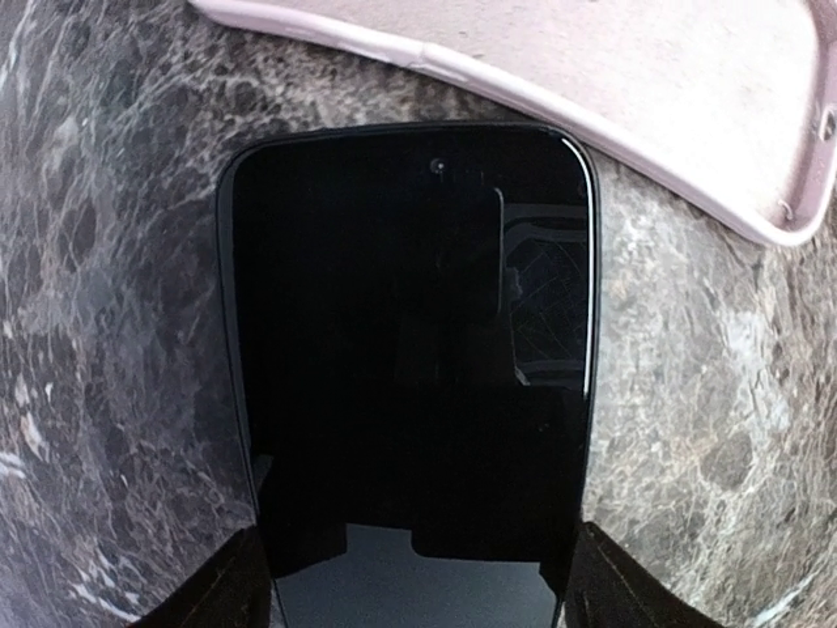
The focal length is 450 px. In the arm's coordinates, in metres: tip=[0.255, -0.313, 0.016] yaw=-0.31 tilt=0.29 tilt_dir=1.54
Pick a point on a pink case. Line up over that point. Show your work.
Pink case: pixel (710, 94)
Going straight down, the gripper lands at: (418, 554)
Offset right in the picture ≈ 0.064 m
Offset up in the picture ≈ 0.101 m
Picture right, in the arm's axes = (cos(yaw), sin(yaw)) = (cos(-0.31), sin(-0.31)) = (0.952, -0.305)
Picture up, in the arm's axes = (-sin(yaw), cos(yaw)) = (0.305, 0.952)
Move = offset right × picture right + offset up × picture up = 0.064 × (0.952, -0.305) + 0.101 × (0.305, 0.952) = (0.092, 0.077) m
New position = tip + move = (0.255, -0.313) + (0.092, 0.077) = (0.347, -0.236) m
Length of the move = √(0.092² + 0.077²) = 0.120 m
Lined up before moving (within 0.02 m)? 0.120 ≥ 0.02, so no
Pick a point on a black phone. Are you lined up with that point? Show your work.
Black phone: pixel (411, 275)
Going straight down, the gripper lands at: (418, 554)
Offset right in the picture ≈ 0.000 m
Offset up in the picture ≈ 0.063 m
Picture right, in the arm's axes = (cos(yaw), sin(yaw)) = (cos(-0.31), sin(-0.31)) = (0.952, -0.305)
Picture up, in the arm's axes = (-sin(yaw), cos(yaw)) = (0.305, 0.952)
Move = offset right × picture right + offset up × picture up = 0.000 × (0.952, -0.305) + 0.063 × (0.305, 0.952) = (0.019, 0.060) m
New position = tip + move = (0.255, -0.313) + (0.019, 0.060) = (0.274, -0.253) m
Length of the move = √(0.019² + 0.060²) = 0.063 m
Lined up (within 0.02 m)? 0.063 ≥ 0.02, so no
